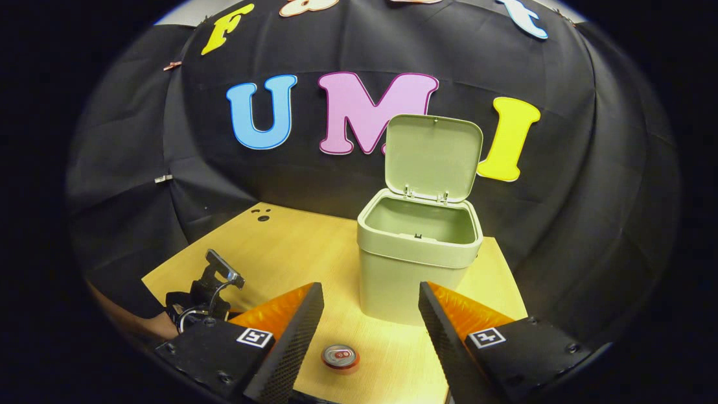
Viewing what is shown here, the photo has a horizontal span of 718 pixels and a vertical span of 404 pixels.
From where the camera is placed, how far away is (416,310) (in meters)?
0.335

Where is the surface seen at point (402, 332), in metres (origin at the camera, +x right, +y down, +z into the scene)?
(0.088, 0.323, 0.360)

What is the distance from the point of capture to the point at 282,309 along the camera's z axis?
0.103 m

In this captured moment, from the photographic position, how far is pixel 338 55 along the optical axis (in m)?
0.461

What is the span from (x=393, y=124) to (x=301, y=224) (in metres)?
0.592

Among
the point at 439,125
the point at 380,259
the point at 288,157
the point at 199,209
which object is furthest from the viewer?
the point at 199,209

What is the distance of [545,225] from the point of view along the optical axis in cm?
56.2

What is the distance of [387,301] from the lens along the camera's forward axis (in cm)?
35.1

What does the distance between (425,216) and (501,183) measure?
13.02 inches

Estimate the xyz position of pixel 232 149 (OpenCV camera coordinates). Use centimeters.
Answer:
(-53.1, -24.5, 72.4)

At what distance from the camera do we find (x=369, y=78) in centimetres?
48.5

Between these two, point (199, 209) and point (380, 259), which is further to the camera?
point (199, 209)

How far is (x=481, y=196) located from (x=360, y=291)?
1.668 ft

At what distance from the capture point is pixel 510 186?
0.545m

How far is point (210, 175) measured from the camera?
808 mm

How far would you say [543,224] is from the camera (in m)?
0.565

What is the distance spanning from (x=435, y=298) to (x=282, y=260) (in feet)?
1.920

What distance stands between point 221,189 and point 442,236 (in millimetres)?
984

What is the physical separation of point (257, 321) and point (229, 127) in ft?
2.754

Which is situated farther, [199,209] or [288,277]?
[199,209]

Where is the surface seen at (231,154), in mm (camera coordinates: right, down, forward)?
(-551, -225, 743)

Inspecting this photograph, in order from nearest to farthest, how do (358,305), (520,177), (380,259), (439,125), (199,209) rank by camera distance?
1. (380,259)
2. (439,125)
3. (358,305)
4. (520,177)
5. (199,209)

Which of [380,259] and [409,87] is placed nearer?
[380,259]
